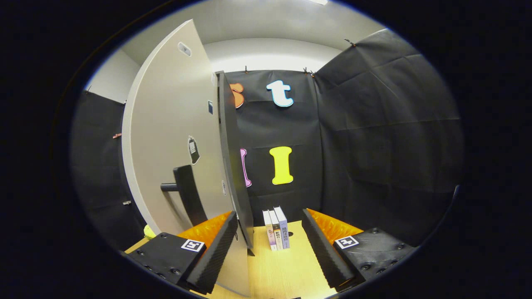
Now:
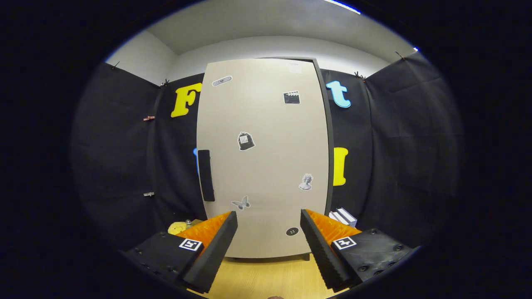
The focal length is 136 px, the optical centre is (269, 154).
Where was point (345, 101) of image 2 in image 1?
[287, 99]
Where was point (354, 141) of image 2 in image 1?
[299, 138]
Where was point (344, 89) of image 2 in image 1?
[287, 88]
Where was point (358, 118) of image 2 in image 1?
[303, 115]
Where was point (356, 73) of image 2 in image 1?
[305, 69]
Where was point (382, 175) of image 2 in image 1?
[334, 170]
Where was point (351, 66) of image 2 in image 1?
[302, 62]
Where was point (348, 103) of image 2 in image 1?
[290, 101]
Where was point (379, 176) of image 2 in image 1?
[331, 171]
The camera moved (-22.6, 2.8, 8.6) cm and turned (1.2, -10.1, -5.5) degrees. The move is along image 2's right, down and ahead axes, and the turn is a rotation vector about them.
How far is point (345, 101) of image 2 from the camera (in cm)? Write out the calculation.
Same point in image 1: (287, 99)
Lens distortion: too large to triangulate
Depth by eye ≈ 85.1 cm
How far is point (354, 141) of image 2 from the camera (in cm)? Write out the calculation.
Same point in image 1: (299, 138)
Lens distortion: too large to triangulate
Depth by eye ≈ 86.9 cm
